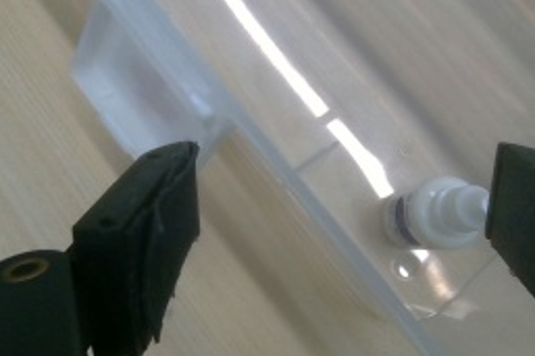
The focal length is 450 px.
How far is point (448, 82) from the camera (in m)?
0.255
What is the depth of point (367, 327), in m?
0.223
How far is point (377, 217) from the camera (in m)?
0.235
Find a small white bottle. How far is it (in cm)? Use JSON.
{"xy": [436, 217], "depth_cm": 17.9}
